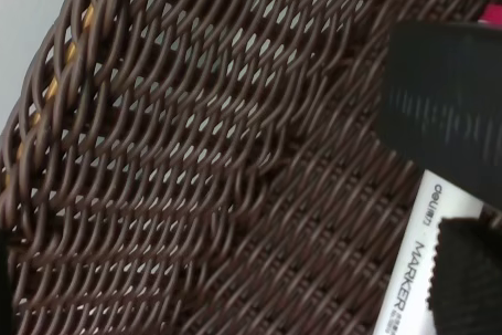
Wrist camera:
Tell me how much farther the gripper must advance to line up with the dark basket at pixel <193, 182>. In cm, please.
10.0 cm from the fingertips.
